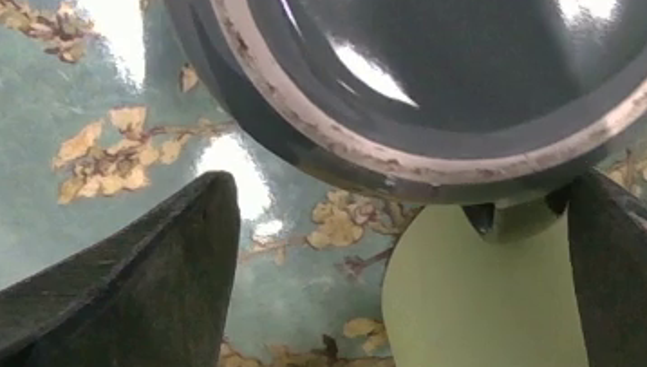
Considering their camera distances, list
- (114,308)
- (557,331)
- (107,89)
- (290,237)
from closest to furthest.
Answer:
(114,308)
(557,331)
(107,89)
(290,237)

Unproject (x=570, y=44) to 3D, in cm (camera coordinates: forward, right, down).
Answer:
(10.0, 3.3, -1.8)

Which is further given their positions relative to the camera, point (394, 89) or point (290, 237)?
point (290, 237)

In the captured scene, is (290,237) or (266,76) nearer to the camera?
(266,76)

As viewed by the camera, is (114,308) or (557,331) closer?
(114,308)

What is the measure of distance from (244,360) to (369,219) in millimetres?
56

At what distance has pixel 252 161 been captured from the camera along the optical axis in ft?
0.662

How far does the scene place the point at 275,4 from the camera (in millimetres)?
95

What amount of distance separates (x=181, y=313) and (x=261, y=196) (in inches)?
3.56

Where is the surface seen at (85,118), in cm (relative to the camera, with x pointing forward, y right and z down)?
(19.2, -5.6, -1.6)

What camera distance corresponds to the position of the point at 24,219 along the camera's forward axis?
0.204 meters

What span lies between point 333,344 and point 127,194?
74 mm

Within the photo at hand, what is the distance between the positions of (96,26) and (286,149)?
0.302ft

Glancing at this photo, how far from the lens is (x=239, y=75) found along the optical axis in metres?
0.100

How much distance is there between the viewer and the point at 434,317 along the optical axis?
0.190 metres

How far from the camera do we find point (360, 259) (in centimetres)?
22.0

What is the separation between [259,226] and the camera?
0.211 meters

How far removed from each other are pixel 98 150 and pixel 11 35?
0.034 metres

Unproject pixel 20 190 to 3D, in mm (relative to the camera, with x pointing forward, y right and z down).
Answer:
(200, -73, 1)

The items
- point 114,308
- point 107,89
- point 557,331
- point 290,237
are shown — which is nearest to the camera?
point 114,308

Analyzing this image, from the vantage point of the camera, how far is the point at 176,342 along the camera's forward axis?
0.379 feet

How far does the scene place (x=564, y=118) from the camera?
10.5 centimetres
